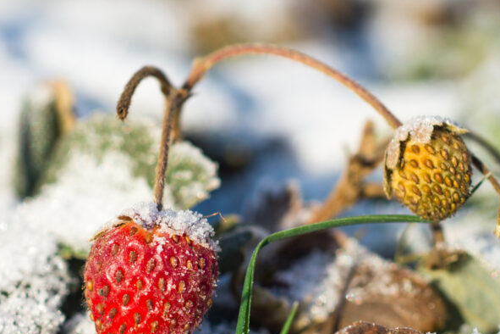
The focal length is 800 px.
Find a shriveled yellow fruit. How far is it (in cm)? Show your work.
Position in the image: (428, 168)
Opposite edges: (420, 117), (436, 219)
Size in the image = sqrt((436 - 420)**2 + (219 - 117)**2) = 103 px
True size ~ 1.2 cm
Depth = focal length * true size / size in the image = 800 * 1.2 / 103 = 9.3 cm
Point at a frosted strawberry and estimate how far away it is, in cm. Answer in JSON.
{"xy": [150, 281], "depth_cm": 8.3}
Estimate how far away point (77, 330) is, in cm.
9.4
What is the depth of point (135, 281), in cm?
8.3
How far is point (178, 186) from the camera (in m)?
0.10
